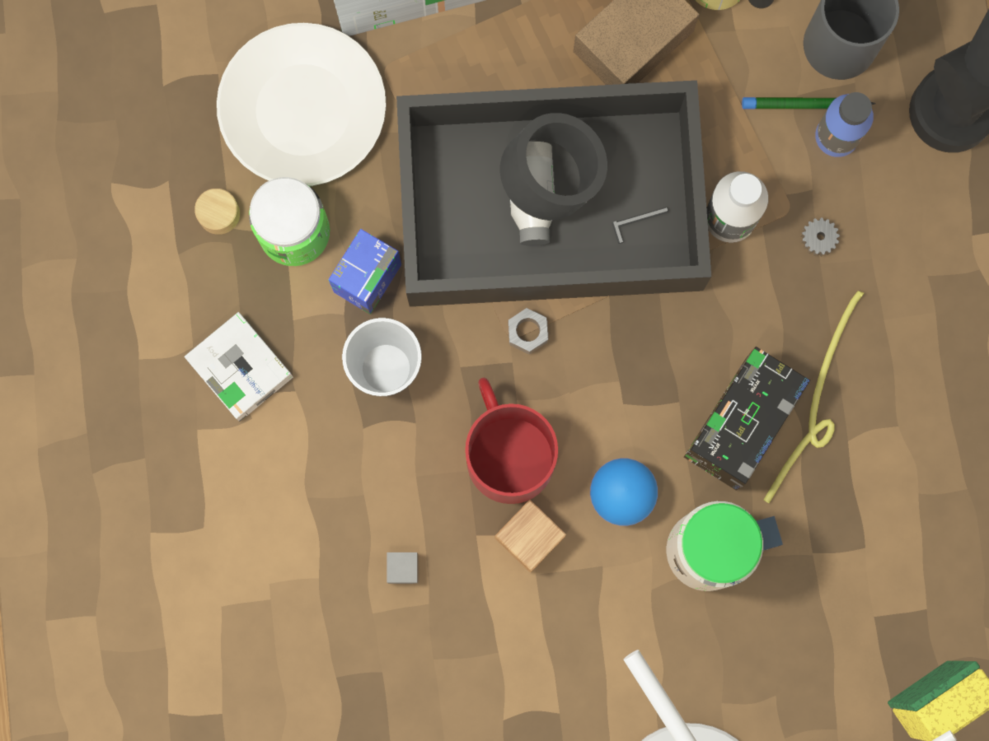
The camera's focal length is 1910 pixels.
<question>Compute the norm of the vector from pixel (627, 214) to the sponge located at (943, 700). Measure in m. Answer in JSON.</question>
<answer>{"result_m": 0.73}</answer>
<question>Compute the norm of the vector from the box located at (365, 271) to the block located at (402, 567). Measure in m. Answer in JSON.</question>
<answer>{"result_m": 0.29}</answer>
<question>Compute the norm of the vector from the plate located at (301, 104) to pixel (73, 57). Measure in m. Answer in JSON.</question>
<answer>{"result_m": 0.24}</answer>
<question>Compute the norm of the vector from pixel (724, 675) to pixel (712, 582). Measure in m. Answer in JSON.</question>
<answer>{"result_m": 0.15}</answer>
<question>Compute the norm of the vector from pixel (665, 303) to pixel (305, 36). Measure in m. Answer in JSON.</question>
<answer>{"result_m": 0.46}</answer>
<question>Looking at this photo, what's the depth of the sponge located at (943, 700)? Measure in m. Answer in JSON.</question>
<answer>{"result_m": 1.38}</answer>
